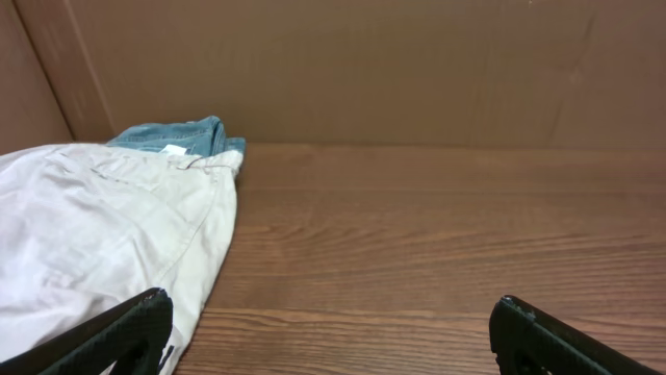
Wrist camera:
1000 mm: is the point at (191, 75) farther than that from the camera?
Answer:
no
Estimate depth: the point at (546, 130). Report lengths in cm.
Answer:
60.0 cm
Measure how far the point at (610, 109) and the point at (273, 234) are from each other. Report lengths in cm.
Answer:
60.6 cm
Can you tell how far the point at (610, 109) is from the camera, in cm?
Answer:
57.6 cm
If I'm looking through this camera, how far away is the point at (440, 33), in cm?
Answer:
53.1 cm
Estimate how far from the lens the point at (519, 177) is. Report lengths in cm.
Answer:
52.6 cm
